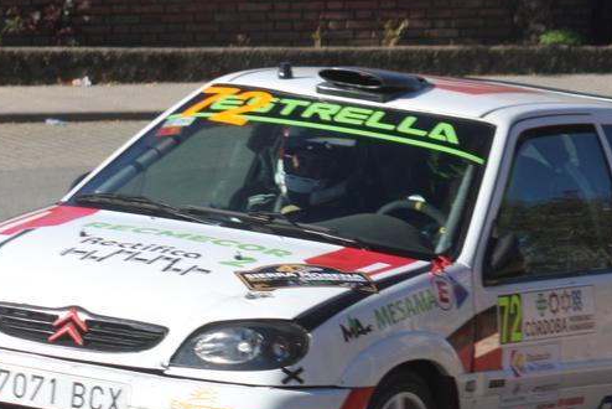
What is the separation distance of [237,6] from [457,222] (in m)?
35.4

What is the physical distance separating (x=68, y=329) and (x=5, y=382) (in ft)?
0.96

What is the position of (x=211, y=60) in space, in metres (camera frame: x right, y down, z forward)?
(-1.01, -1.53, 48.75)

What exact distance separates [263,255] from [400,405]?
0.72m

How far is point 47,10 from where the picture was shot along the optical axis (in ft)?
162

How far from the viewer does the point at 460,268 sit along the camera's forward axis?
14903 millimetres

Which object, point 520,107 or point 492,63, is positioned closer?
point 520,107

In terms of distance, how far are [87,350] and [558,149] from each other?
2874 mm

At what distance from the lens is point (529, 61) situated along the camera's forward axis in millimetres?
50473

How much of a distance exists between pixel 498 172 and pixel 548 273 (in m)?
0.38

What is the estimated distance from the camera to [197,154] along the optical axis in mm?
16408

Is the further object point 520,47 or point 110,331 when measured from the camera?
point 520,47

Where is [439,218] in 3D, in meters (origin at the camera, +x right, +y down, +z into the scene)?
(0.44, 0.05, 15.35)

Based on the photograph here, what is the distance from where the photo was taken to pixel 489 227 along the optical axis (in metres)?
15.3

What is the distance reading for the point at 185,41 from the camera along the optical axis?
5065cm

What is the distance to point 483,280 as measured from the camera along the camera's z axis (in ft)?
49.2

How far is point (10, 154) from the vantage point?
129ft

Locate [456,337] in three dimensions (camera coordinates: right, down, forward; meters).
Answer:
(0.48, 0.42, 14.62)

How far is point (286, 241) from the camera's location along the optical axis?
15013mm

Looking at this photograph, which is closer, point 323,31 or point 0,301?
point 0,301

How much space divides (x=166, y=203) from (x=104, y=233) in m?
0.91
